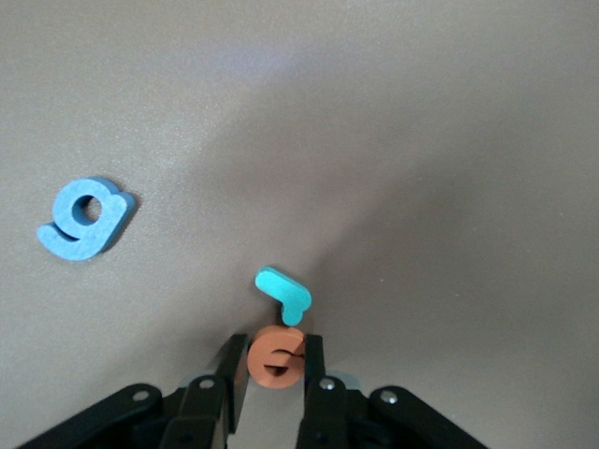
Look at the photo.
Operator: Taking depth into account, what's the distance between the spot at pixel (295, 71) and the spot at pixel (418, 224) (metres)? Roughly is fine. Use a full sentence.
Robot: Measured in 3D, the distance from the spot at pixel (295, 71) to the spot at pixel (418, 224) is 0.08 metres.
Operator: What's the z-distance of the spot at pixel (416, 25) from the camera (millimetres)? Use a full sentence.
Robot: Looking through the camera, the spot at pixel (416, 25) is about 148 millimetres away.
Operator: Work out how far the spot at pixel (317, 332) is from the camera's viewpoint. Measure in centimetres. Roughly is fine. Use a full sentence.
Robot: The camera is separated from the spot at pixel (317, 332) by 16 centimetres.
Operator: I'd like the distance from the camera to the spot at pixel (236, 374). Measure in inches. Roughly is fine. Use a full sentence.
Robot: Along the camera's viewing axis, the spot at pixel (236, 374) is 5 inches out.
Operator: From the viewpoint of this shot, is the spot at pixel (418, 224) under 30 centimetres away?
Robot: yes
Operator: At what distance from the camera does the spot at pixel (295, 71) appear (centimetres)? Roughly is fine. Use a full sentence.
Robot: From the lens, the spot at pixel (295, 71) is about 15 centimetres away.
